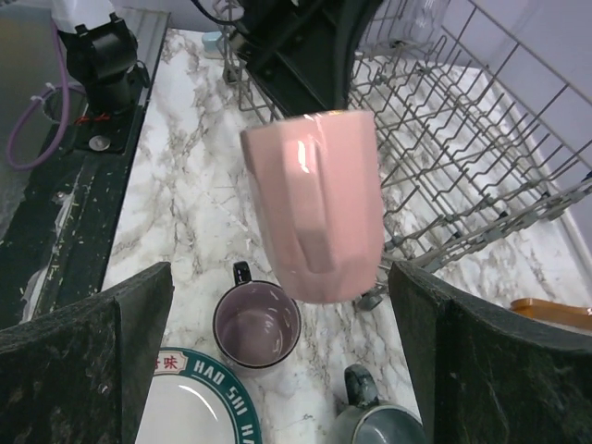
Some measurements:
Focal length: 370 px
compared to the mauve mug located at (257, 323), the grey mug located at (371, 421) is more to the right in this shot.
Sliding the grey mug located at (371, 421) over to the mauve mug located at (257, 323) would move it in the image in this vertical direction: up.
